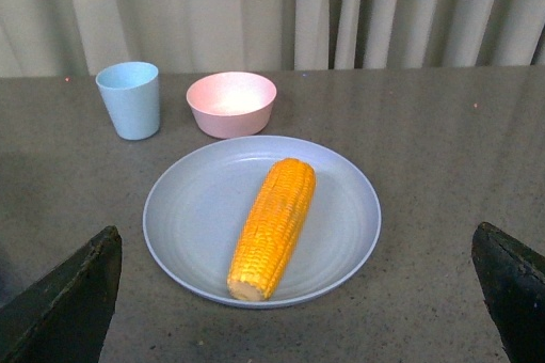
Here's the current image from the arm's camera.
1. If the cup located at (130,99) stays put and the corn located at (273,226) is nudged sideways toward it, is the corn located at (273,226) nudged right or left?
Left
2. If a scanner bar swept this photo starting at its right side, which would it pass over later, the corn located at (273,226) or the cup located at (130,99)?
The cup
